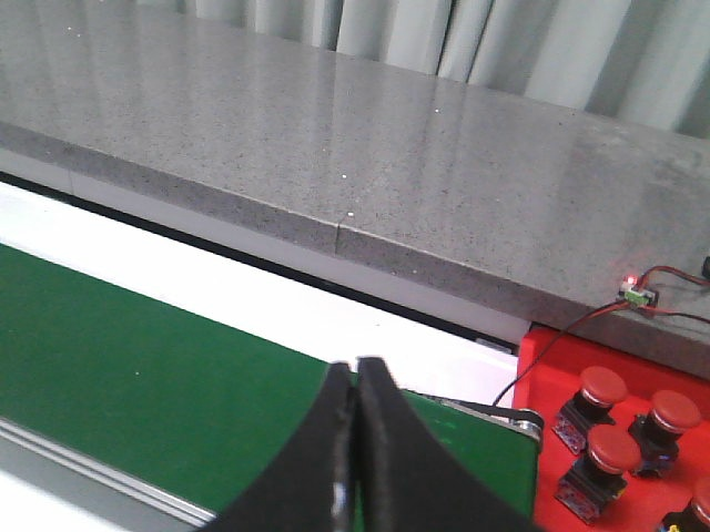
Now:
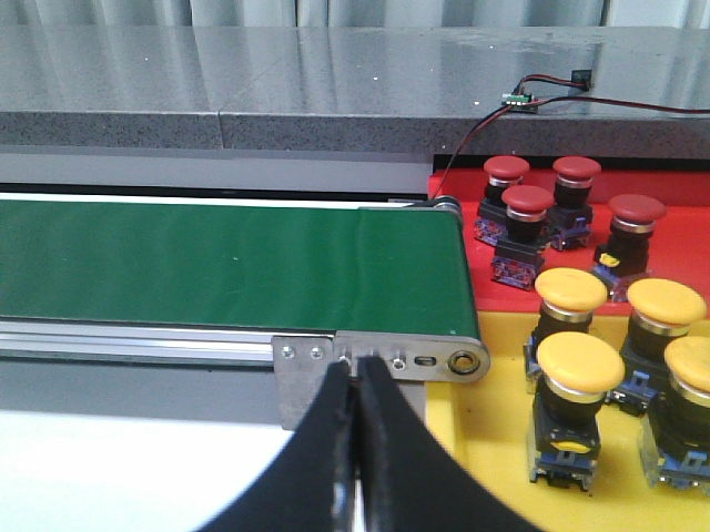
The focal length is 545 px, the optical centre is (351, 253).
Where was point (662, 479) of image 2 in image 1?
out of view
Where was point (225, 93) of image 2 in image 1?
[350, 192]
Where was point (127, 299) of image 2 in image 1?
[217, 480]
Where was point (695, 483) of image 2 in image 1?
out of view
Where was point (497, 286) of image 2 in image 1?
[558, 507]
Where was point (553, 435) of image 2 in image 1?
out of view
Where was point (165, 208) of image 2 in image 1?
[269, 348]
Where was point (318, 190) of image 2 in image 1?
[412, 308]
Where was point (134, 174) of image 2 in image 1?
[249, 245]
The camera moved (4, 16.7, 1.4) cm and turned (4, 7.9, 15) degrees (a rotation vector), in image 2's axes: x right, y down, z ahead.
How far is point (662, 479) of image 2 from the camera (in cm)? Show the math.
Same point in image 1: out of view, so can't triangulate
Depth by eye ≈ 27.4 cm
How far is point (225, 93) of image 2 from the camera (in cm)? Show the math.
Same point in image 1: (350, 192)
Lens distortion: small
With the camera's turn undone = (350, 192) rotated by (-4, -7.9, -15) degrees = (264, 242)
Disparity in y = 242 − 93 = 149 px
Pixels from centre = 242 − 253 = -11 px
Depth = (focal length × move down − pixels from centre × move ahead) ÷ disparity = (545 × 16.7 − (-11) × 1.4) ÷ 149 = (9101.5 − (-15.4)) ÷ 149 = 9116.9 ÷ 149 = 61.2 cm
